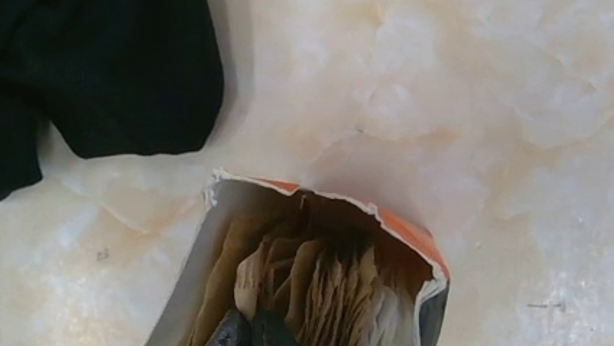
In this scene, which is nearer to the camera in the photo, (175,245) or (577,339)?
(577,339)

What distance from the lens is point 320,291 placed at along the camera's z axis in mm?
146

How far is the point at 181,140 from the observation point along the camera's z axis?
25.4 cm

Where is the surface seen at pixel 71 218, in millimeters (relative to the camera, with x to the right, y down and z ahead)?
(-106, 21, 275)

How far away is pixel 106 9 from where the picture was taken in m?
0.23

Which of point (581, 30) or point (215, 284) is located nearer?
point (215, 284)

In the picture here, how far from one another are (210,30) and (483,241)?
5.38 inches

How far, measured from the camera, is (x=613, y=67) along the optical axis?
24.7 cm

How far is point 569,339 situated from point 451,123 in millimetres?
97

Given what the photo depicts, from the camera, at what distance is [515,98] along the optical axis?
0.25 meters

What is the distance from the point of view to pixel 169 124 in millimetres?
249

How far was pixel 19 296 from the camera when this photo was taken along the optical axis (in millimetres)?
277

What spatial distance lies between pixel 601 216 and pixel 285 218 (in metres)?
0.15

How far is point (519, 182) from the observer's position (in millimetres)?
250

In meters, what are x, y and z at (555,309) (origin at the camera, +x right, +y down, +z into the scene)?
(0.097, 0.054, 0.246)

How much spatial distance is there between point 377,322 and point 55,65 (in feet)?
0.52

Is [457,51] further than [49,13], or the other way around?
[457,51]
